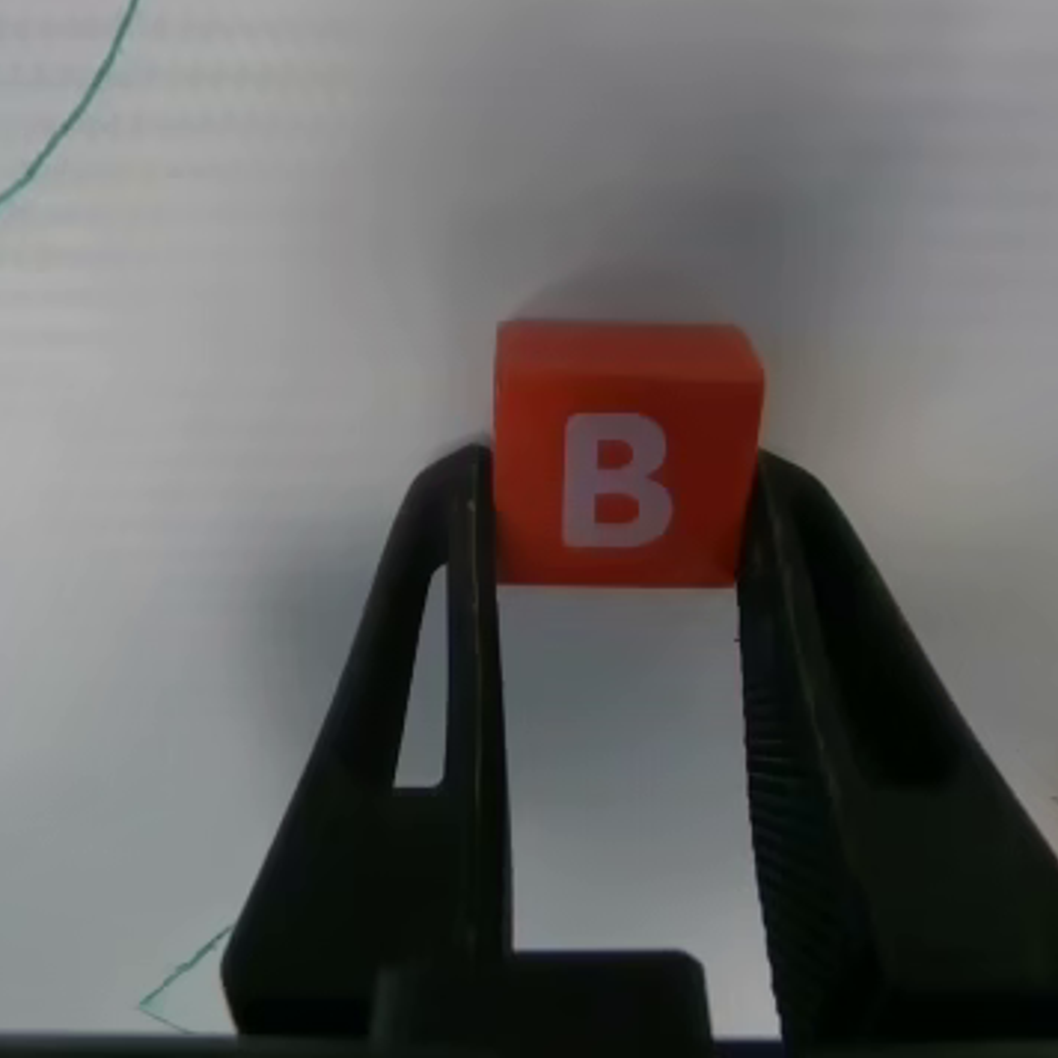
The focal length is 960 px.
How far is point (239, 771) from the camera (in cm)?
15.5
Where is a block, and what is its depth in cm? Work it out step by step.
Location: (625, 417)
Endpoints: (493, 451), (755, 456)
Size in the image = √((755 - 493)² + (456 - 451)²) = 262 px
Real size ≈ 2.9 cm
Distance = focal length · real size / size in the image = 960 · 2.9 / 262 = 10.6 cm
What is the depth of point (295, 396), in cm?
12.3
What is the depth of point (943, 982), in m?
0.064
